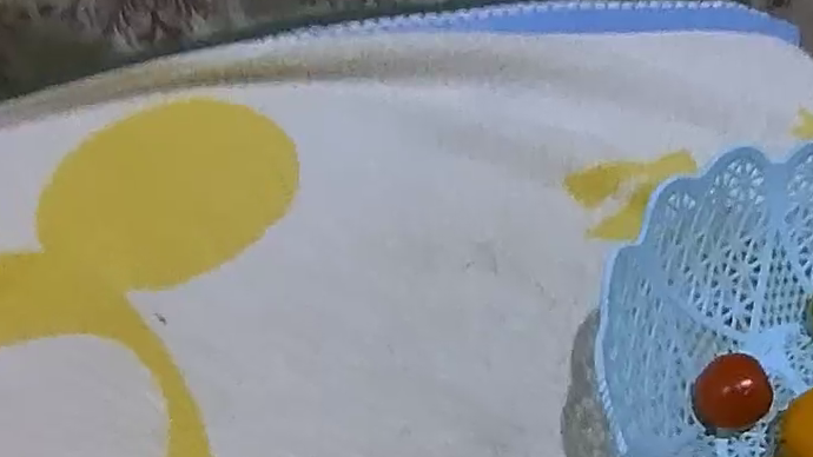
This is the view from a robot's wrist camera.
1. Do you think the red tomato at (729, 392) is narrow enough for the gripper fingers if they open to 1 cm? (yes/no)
No
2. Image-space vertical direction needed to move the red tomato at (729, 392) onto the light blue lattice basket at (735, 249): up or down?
up
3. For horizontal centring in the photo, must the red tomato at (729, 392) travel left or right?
left
